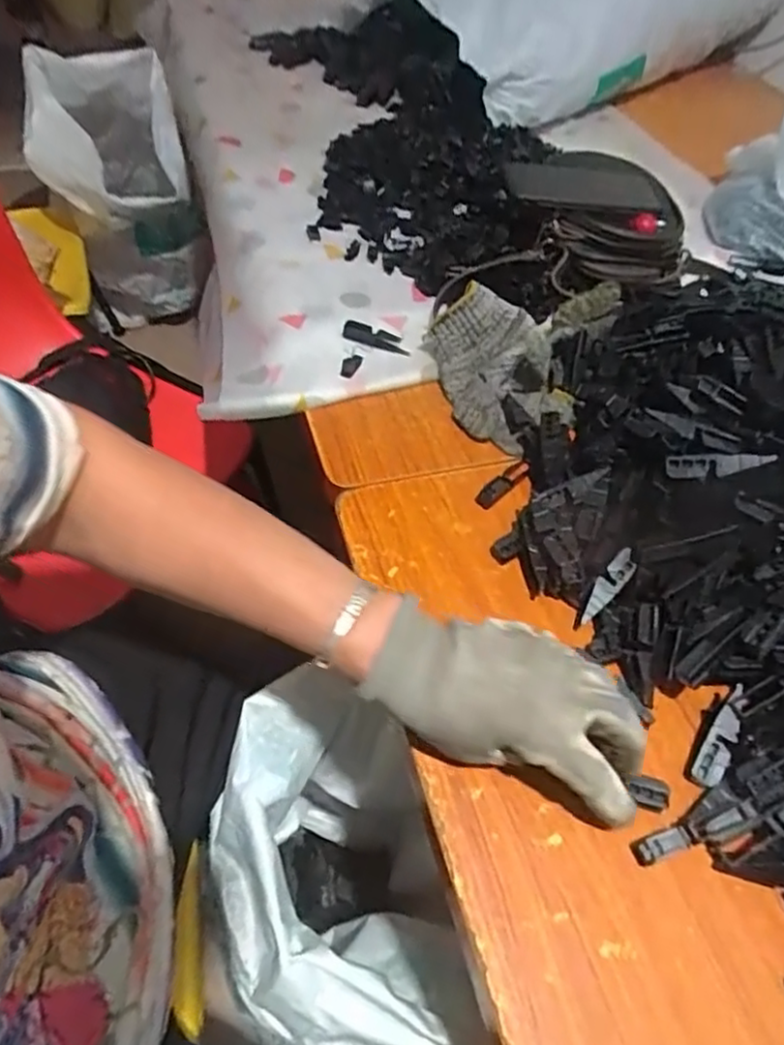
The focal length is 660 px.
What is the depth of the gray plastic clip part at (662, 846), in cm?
37.2
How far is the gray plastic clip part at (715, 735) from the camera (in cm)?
41.0
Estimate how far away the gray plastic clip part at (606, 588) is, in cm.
46.0
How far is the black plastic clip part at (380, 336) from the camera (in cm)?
61.5
